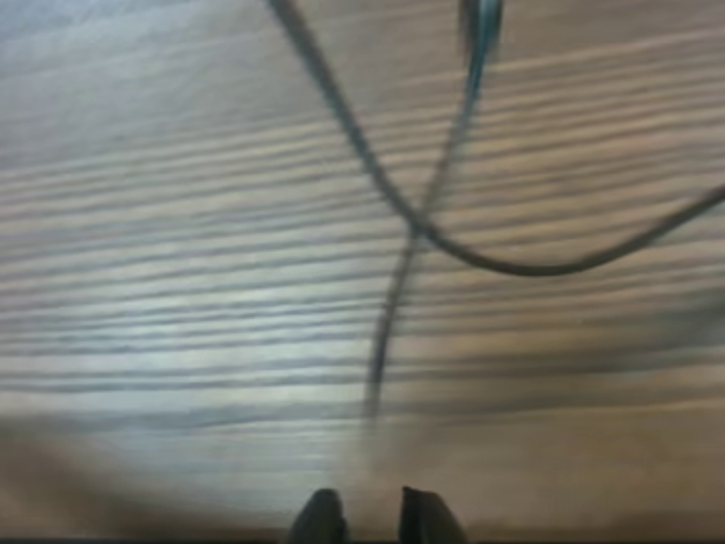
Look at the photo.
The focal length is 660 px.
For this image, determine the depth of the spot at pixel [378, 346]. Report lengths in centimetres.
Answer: 28.3 cm.
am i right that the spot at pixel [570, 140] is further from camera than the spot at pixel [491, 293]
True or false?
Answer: False.
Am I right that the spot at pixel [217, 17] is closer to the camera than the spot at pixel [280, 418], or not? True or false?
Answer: True.
